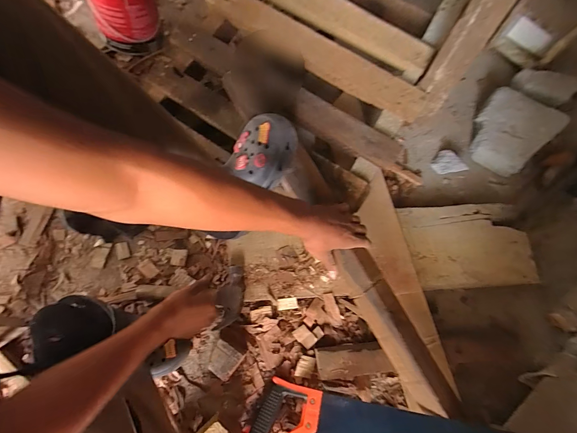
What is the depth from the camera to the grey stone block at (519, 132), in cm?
75.5
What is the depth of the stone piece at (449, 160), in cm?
74.9
